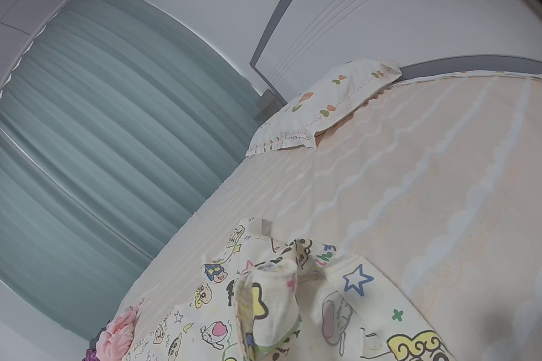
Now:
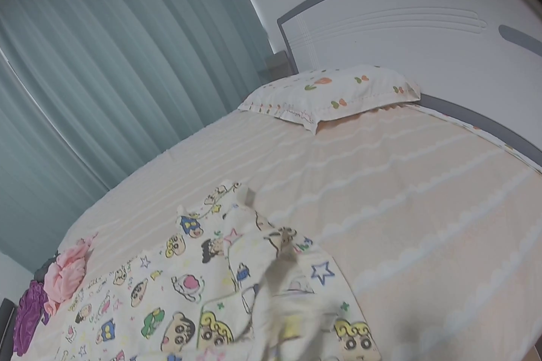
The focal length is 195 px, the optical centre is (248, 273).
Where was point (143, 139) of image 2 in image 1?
[172, 207]
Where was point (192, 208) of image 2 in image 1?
[217, 256]
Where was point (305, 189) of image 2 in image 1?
[318, 199]
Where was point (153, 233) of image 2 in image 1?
[186, 288]
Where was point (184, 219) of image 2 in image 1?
[208, 266]
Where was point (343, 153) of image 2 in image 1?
[348, 151]
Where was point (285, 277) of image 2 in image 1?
[315, 299]
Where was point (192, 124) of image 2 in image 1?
[212, 184]
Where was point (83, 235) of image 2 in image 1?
[132, 303]
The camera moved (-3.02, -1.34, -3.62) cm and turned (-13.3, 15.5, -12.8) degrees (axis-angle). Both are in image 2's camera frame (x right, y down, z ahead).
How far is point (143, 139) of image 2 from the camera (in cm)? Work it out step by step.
Same point in image 1: (172, 207)
Lens distortion: too large to triangulate
Depth by eye ≈ 117.6 cm
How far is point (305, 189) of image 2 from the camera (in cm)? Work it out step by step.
Same point in image 1: (318, 199)
Lens distortion: too large to triangulate
Depth by eye ≈ 28.1 cm
